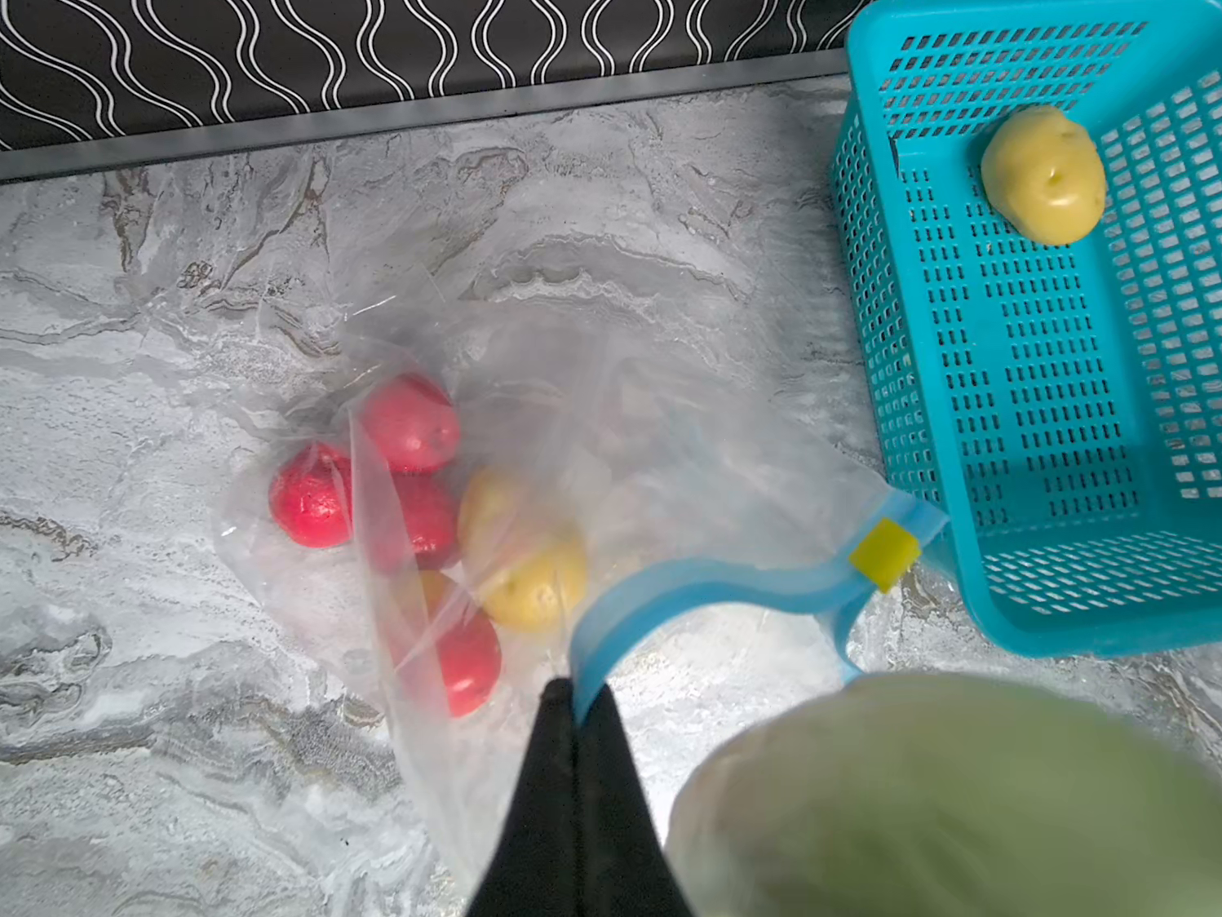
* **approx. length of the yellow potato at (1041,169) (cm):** 9.1
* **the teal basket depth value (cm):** 40.1
